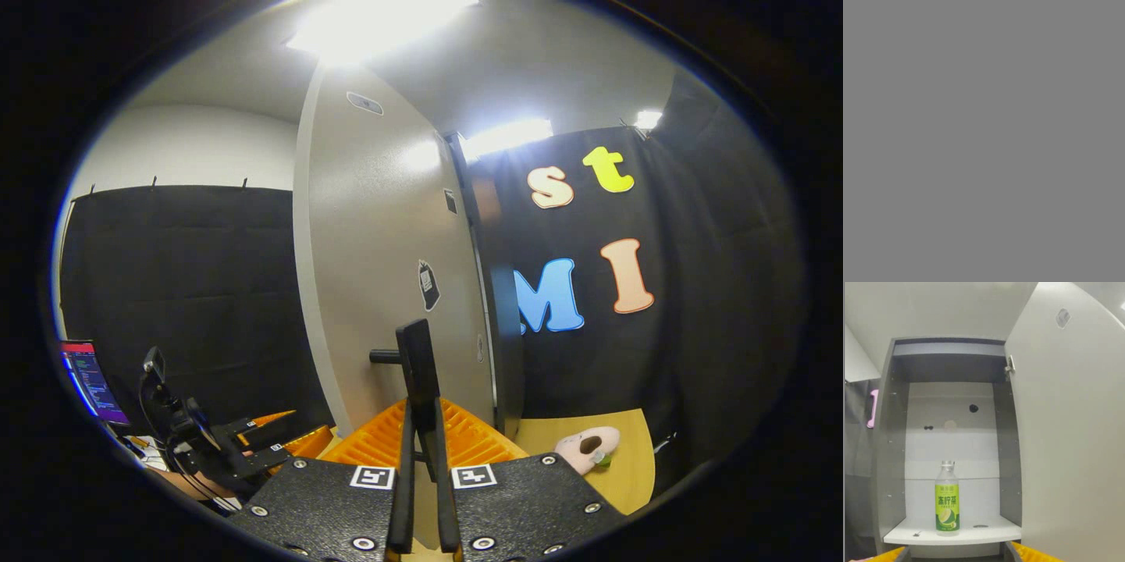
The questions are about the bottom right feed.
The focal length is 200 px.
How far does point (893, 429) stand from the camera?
51.5 centimetres

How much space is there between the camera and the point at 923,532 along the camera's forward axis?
0.41 meters

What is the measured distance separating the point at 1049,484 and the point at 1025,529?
157 mm

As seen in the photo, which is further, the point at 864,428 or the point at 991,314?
the point at 991,314

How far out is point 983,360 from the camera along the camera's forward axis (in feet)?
1.99

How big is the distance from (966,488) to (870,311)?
2.42 meters

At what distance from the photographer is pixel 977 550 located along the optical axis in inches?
21.65

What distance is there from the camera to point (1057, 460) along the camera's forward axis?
0.30 meters

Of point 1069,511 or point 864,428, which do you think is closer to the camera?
point 1069,511

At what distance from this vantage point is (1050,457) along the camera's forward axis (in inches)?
12.88

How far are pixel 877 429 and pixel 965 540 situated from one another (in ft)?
1.19

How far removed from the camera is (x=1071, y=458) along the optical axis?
26.6 cm

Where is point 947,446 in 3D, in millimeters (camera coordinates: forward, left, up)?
(701, 141, -101)

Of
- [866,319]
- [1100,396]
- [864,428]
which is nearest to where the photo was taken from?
[1100,396]

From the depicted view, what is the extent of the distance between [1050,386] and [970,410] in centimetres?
48.1

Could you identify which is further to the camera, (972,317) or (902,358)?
(972,317)

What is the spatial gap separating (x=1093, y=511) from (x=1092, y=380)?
18.9 cm

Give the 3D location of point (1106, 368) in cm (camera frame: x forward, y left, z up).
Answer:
(19.5, -15.2, 7.9)

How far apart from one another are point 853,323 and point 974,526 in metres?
2.71

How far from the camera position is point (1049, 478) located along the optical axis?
0.32 m

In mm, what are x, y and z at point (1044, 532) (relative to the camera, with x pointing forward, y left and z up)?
(292, -122, -226)

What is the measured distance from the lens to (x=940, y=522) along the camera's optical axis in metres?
0.40

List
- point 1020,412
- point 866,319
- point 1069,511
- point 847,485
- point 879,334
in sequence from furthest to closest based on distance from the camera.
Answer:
point 879,334, point 866,319, point 847,485, point 1020,412, point 1069,511
